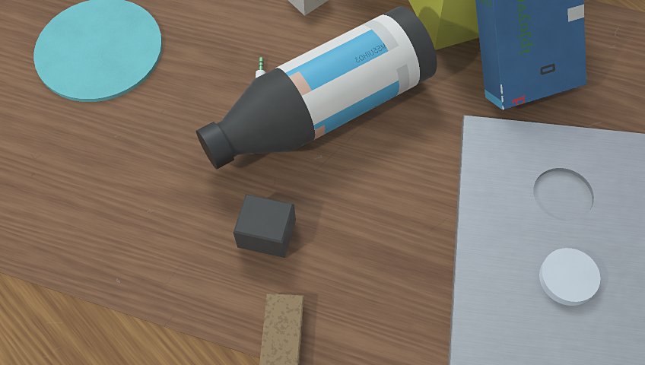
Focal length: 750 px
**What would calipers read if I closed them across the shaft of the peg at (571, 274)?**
Approximately 3.6 cm

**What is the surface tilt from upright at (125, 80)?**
Approximately 90 degrees

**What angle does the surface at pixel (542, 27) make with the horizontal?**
Approximately 55 degrees

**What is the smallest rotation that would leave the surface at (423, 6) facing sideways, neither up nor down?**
Approximately 0 degrees

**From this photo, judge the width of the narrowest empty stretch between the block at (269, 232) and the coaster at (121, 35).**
Approximately 14.0 cm

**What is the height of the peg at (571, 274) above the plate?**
Approximately 0.8 cm

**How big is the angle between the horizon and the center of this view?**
Approximately 62 degrees

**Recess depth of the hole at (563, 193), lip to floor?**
Approximately 0.4 cm

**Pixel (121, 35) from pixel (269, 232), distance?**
Approximately 22.2 cm

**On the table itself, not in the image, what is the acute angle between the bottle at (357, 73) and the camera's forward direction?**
Approximately 60 degrees

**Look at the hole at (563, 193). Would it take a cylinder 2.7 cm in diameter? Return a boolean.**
True

